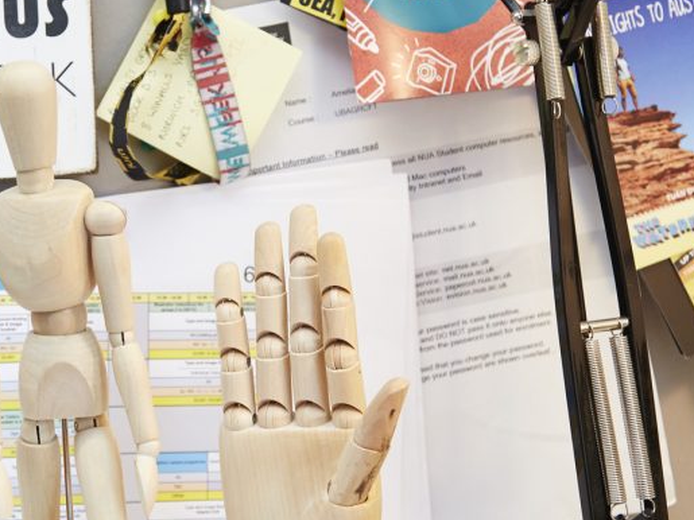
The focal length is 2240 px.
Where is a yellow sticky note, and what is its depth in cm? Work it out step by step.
Location: (181, 93)
Edge pixels: (100, 117), (299, 57)
Size in pixels = sqrt((299 - 100)^2 + (117 - 57)^2) = 208 px
True size: about 9.9 cm
Distance from the camera = focal length * true size / size in pixels = 2240 * 9.9 / 208 = 106.6 cm
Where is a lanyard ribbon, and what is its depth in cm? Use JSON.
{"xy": [178, 11], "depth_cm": 105.4}
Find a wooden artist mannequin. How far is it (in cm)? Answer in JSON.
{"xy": [50, 391], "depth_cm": 94.7}
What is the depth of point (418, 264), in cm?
110.5
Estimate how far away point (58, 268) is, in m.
0.937
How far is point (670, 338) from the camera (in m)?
1.142
